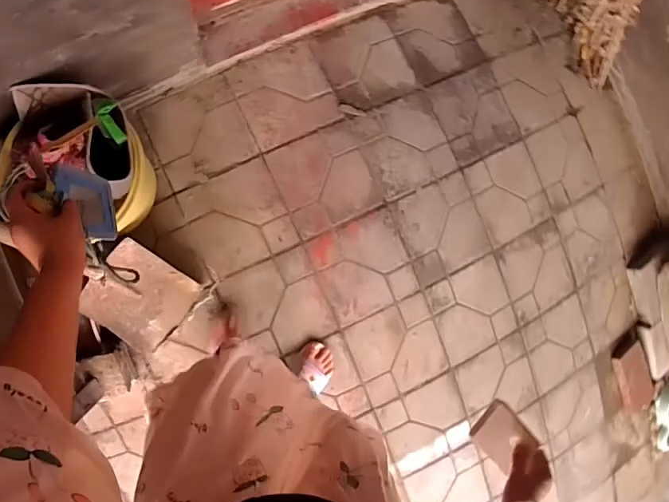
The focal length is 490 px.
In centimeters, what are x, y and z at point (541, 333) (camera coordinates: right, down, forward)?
(62.9, 24.0, 135.8)

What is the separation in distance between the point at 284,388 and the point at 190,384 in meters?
0.15

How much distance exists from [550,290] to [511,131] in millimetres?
469

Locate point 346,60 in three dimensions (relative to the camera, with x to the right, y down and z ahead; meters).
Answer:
(0.049, -0.486, 1.206)

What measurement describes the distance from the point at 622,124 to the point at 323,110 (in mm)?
1000

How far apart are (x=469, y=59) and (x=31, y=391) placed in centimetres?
133.2

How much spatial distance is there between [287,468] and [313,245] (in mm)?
653

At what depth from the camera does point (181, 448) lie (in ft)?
1.81

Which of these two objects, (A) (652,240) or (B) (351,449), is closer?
(B) (351,449)

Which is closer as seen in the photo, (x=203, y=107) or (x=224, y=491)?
(x=224, y=491)

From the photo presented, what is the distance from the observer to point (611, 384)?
1415 mm

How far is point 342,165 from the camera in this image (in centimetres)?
121.6

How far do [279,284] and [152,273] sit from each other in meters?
0.31

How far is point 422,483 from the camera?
1.28 m

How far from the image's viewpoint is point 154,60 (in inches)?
35.14

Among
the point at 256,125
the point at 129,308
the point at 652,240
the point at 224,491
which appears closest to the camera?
the point at 224,491

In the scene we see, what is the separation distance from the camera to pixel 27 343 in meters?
0.40

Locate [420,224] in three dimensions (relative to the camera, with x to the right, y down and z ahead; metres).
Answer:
(0.226, -0.067, 1.266)

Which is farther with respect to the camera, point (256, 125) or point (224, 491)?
point (256, 125)

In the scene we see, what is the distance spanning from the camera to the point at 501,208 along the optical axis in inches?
52.29

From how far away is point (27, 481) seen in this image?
238 mm

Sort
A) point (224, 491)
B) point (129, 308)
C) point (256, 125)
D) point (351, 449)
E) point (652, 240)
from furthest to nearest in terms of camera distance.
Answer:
point (652, 240)
point (256, 125)
point (129, 308)
point (351, 449)
point (224, 491)

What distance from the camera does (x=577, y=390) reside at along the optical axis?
1.40 metres
